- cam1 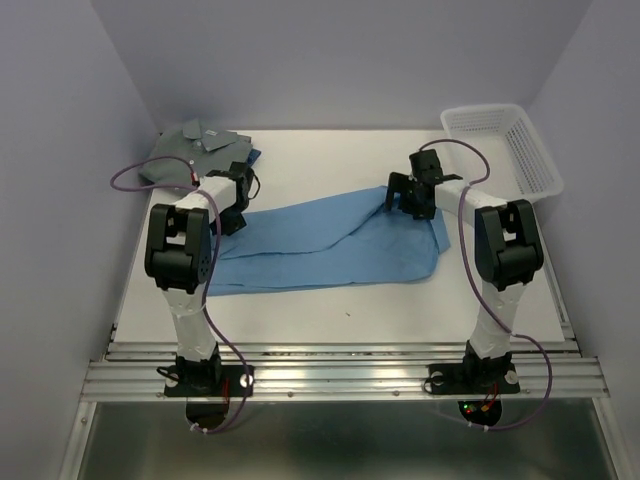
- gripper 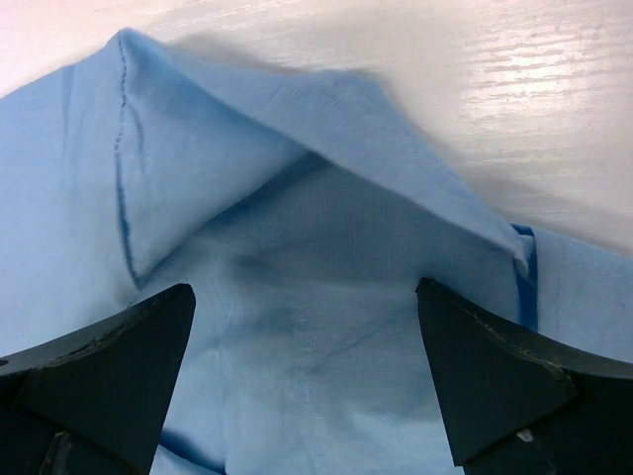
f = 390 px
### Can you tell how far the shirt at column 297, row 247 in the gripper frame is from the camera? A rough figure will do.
about 152 mm

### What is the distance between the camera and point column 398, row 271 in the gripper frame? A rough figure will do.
about 146 mm

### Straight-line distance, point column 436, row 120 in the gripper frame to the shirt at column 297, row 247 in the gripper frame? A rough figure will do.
about 68 mm

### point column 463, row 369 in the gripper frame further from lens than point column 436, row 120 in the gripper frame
no

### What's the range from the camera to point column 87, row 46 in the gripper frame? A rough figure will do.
about 146 mm

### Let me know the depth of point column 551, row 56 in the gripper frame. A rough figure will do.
about 115 mm

